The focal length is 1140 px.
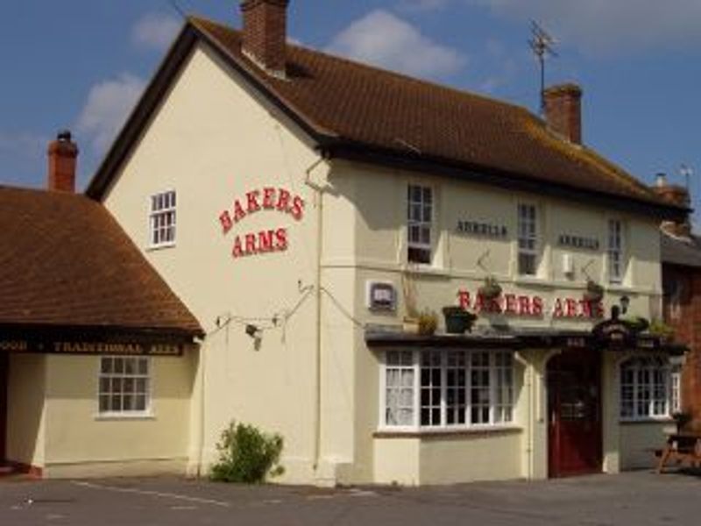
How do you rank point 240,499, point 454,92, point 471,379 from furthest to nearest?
1. point 454,92
2. point 471,379
3. point 240,499

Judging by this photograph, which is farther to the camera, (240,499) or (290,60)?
(290,60)

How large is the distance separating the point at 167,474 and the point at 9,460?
3017 millimetres

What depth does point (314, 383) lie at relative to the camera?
784 inches

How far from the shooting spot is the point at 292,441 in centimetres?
2019

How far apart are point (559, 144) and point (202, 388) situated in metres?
10.7

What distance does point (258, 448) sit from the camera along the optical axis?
20.5 metres

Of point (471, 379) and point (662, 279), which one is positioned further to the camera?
point (662, 279)

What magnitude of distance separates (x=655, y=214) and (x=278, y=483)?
11.2m

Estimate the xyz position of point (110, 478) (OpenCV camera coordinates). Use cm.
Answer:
(-450, 404, 2148)

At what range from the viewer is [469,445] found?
20578 mm

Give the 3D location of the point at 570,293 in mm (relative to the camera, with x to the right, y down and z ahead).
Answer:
(4574, 630, 23844)

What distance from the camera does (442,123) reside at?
2403 cm

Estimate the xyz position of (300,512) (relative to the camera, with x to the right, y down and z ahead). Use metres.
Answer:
(-0.70, 3.45, 15.84)

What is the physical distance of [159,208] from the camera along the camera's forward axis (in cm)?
2472

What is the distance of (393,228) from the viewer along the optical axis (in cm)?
2038

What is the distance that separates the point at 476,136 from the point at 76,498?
37.0 ft

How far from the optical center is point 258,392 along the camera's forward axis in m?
21.1

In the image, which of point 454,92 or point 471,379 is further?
point 454,92

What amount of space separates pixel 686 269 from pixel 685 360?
2.66m

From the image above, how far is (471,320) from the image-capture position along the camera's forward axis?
2067 centimetres

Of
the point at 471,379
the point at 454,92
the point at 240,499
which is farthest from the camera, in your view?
the point at 454,92

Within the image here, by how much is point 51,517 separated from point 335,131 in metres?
8.13
